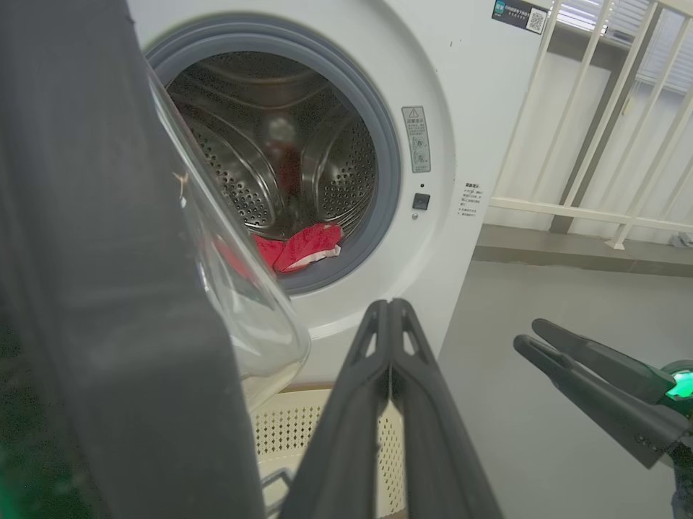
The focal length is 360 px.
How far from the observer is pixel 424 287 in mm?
511

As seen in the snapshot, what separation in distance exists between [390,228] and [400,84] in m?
0.181

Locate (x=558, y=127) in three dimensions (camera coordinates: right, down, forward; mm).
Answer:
(776, -485, 1187)

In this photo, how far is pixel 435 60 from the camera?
0.362 meters

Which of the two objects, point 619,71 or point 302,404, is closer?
point 302,404

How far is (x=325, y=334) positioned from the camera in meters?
0.544

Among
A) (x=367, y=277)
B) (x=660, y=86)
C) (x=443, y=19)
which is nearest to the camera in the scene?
(x=443, y=19)

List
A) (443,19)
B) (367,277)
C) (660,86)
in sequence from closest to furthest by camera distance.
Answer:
(443,19), (367,277), (660,86)

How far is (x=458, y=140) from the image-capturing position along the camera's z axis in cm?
40.6

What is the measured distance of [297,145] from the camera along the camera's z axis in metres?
0.751

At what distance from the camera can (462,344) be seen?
90.5 cm

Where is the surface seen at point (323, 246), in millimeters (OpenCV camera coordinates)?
(-33, -19, 547)

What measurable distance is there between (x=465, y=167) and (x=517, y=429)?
1.890 feet

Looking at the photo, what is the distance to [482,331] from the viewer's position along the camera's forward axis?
95.9 cm

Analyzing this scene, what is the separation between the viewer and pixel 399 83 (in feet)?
1.268

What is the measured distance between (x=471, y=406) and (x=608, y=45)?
4.155 feet

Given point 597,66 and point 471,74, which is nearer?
point 471,74

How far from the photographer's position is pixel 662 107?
113.6 centimetres

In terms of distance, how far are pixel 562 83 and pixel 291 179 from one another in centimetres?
104.0

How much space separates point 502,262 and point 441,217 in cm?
99.0

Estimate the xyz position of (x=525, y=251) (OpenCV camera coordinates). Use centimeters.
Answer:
(70.3, -3.2, 131.1)

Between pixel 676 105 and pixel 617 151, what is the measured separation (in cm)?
25.6
